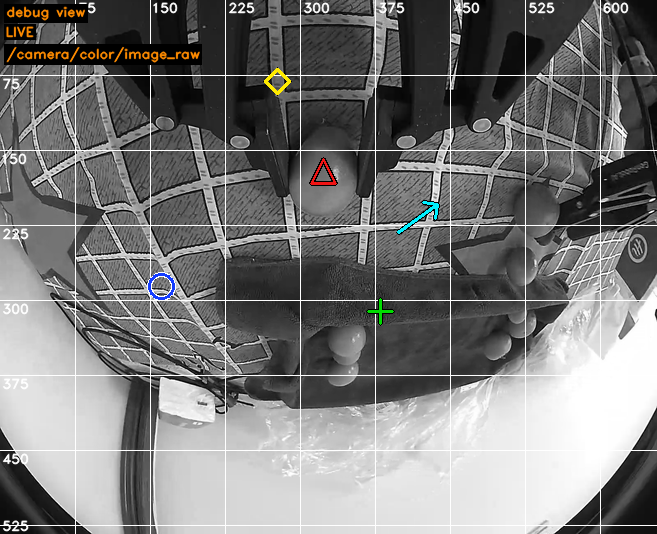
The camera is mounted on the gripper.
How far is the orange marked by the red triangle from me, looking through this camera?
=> around 9.8 centimetres
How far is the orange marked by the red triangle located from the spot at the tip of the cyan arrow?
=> around 8.2 centimetres
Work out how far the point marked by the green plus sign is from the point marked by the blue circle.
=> around 15.7 centimetres
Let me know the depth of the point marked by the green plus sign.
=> around 15.4 centimetres
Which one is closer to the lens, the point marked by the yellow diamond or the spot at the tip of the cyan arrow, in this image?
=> the point marked by the yellow diamond
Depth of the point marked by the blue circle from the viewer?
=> around 16.0 centimetres
